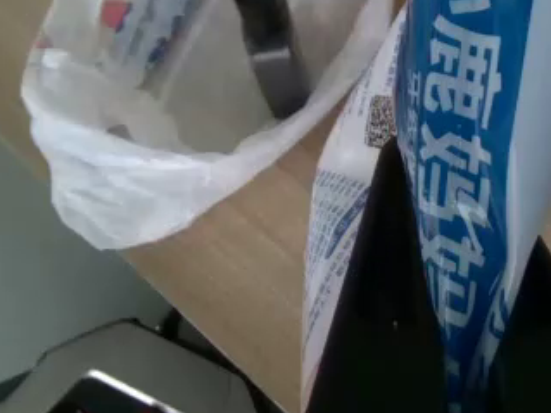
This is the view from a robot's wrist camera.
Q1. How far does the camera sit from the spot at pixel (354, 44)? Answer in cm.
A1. 44.9 centimetres.

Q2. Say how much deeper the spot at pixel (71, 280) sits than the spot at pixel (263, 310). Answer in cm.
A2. 79.5 centimetres.

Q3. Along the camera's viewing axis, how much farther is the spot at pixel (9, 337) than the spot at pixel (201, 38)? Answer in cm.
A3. 70.9 centimetres.

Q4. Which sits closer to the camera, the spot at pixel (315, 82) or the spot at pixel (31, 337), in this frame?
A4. The spot at pixel (315, 82).

